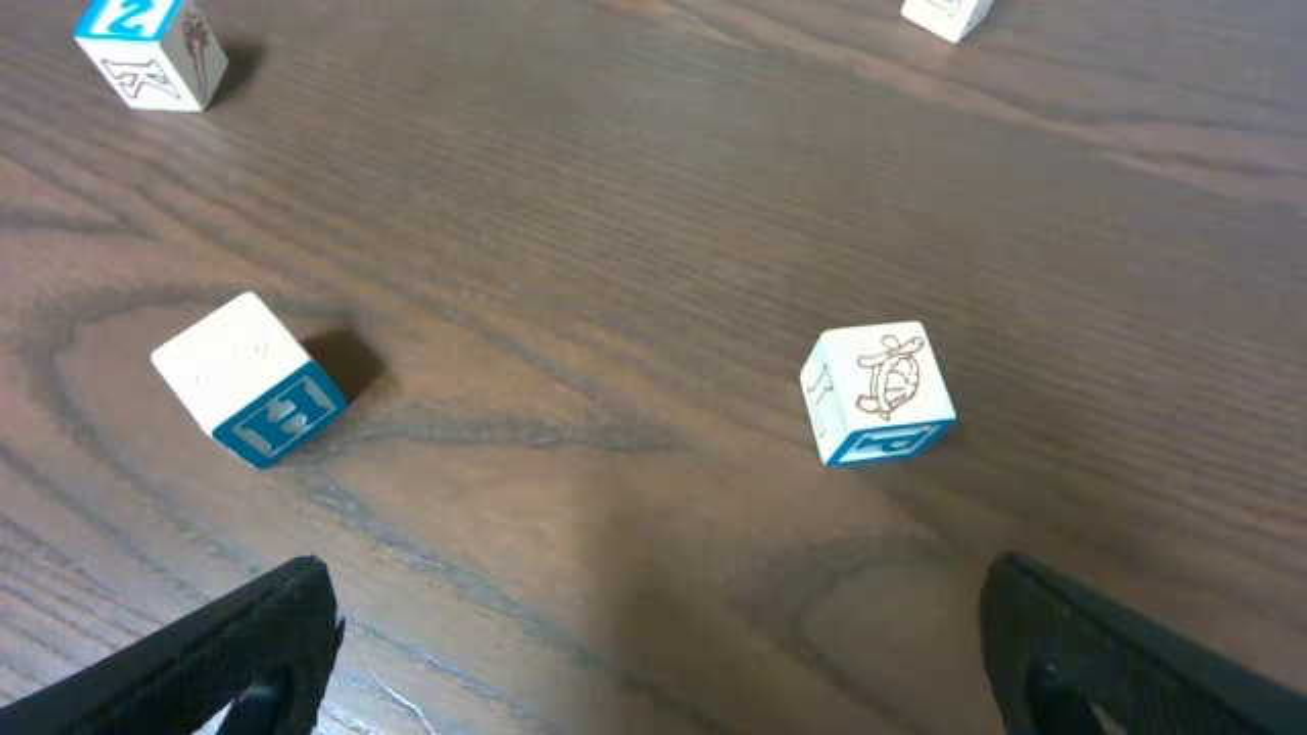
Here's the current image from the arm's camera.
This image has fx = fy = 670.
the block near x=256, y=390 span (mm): 41
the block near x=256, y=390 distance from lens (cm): 16.7
